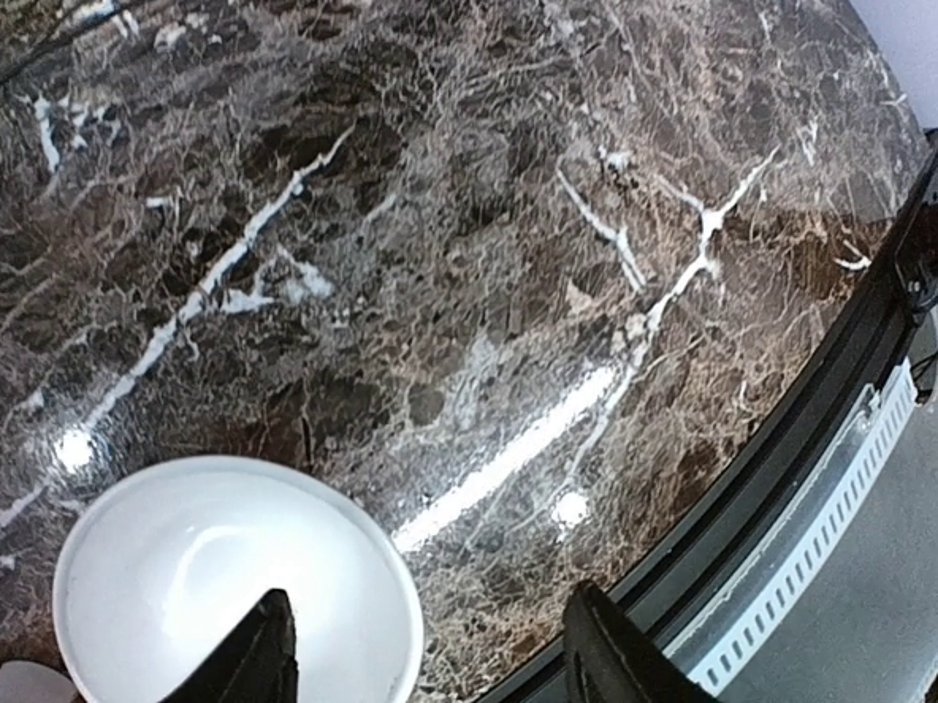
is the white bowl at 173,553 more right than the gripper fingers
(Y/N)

N

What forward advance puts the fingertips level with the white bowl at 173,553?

Close to 46 millimetres.

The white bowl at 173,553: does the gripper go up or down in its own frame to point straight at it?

You'd move down.

